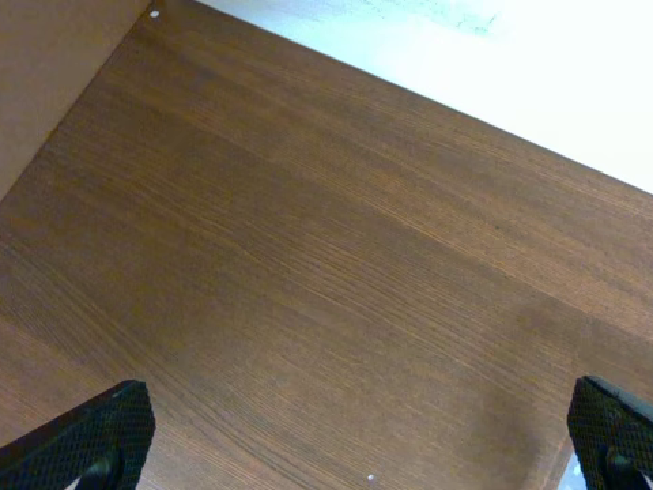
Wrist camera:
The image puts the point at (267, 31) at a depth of 0.544 m.
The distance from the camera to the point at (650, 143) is 0.387 m.
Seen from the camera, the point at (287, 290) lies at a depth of 0.455 m.
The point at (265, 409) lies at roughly 0.427 m from the camera.
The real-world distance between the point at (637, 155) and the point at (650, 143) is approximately 0.024 m.
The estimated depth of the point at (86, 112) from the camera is 0.539 m.
